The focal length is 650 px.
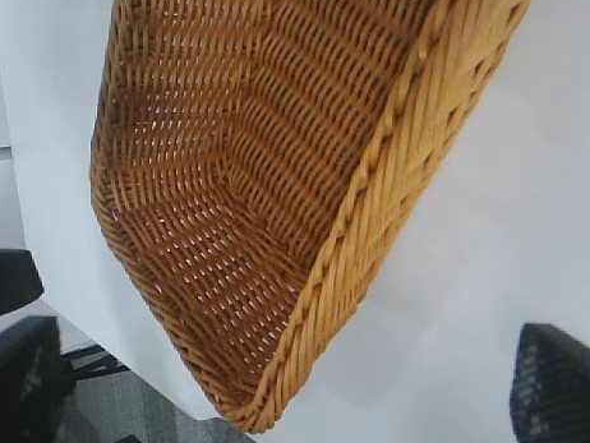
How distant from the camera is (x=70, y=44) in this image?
1.881 ft

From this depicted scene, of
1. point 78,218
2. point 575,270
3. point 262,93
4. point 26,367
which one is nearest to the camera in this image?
point 26,367

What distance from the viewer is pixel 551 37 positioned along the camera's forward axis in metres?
0.243

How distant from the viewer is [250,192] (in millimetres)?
396

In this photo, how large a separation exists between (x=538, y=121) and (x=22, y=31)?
56.8cm

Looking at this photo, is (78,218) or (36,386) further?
(78,218)

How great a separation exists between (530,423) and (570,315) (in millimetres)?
166

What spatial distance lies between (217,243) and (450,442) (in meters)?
0.166

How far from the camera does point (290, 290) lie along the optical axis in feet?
1.194

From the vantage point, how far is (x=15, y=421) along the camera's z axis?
0.335 ft

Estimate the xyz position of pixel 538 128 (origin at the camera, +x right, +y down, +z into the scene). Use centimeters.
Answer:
(9.7, -3.7, 25.6)

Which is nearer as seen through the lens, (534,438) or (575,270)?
(534,438)

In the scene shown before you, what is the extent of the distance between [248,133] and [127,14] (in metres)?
0.103

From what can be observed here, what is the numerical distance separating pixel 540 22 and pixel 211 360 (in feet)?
0.695

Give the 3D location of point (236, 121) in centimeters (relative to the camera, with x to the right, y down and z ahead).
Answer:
(-3.4, -6.1, 39.0)

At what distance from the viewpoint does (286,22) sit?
0.343m

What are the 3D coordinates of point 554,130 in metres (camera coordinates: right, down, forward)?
(0.102, -0.035, 0.251)

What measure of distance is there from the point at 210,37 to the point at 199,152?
78mm

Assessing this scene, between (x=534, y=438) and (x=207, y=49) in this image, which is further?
(x=207, y=49)

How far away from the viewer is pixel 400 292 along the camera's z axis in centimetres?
33.3

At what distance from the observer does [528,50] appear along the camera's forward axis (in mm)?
251

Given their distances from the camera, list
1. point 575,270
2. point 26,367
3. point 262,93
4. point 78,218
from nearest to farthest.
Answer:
1. point 26,367
2. point 575,270
3. point 262,93
4. point 78,218

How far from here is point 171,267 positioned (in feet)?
1.194
